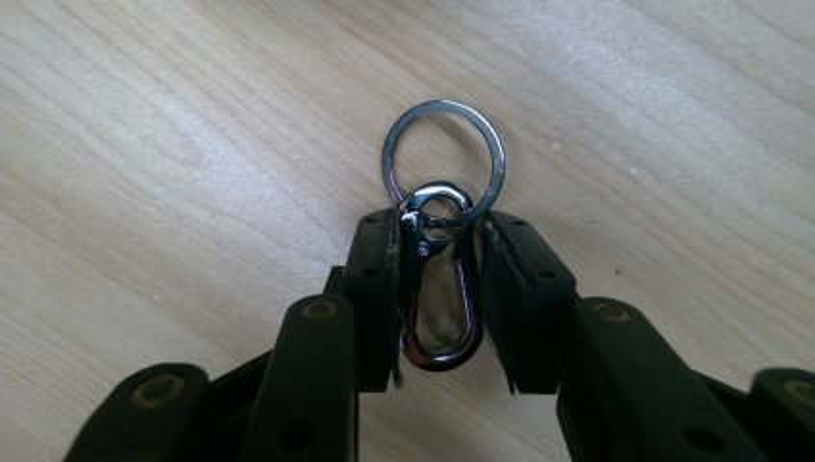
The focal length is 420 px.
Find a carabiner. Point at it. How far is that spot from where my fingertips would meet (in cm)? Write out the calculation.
Where the fingertips would meet: pixel (439, 255), depth ≈ 11.2 cm
Carabiner: pixel (433, 359), depth ≈ 10.6 cm
Ahead = object depth - fingertip depth = 10.6 - 11.2 = -0.6 cm
Right of the fingertips ≈ -0.2 cm
Down from the fingertips ≈ 2.6 cm
Straight-line distance = √(ahead² + right² + down²) = √((-0.6)² + (-0.2)² + 2.6²) = 2.7 cm
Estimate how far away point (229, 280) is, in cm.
11.4
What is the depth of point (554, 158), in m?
0.103
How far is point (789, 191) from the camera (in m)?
0.102
